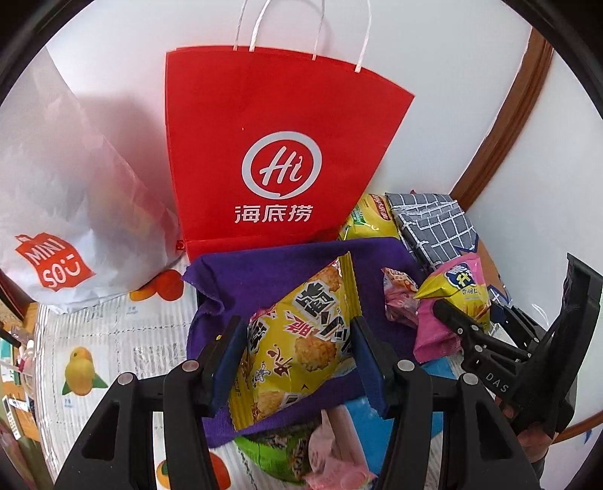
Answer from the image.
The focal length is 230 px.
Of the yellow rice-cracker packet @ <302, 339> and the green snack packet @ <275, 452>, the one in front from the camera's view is the yellow rice-cracker packet.
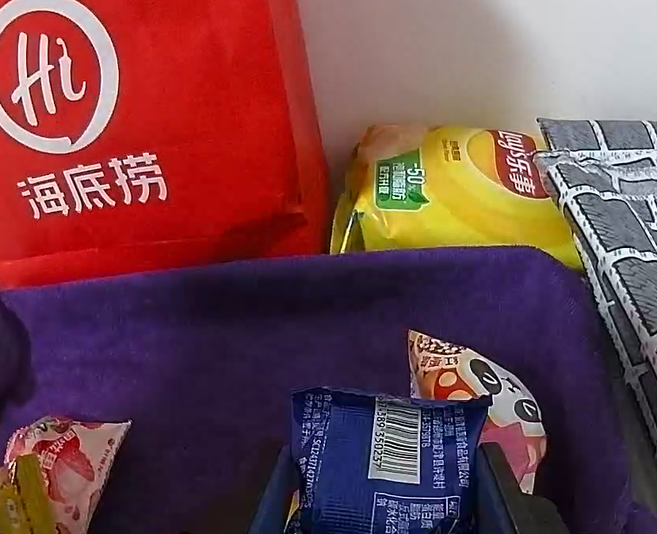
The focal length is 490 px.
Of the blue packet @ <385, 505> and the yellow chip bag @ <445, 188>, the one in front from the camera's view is the blue packet.
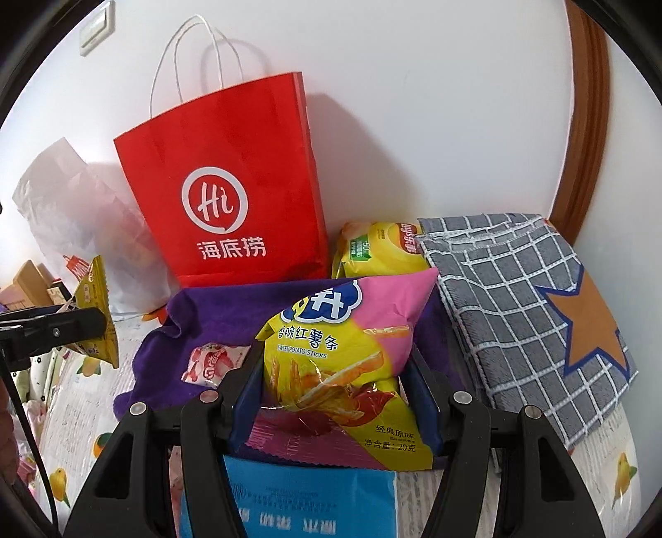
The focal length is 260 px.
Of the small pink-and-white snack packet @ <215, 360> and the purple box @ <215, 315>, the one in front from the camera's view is the small pink-and-white snack packet.
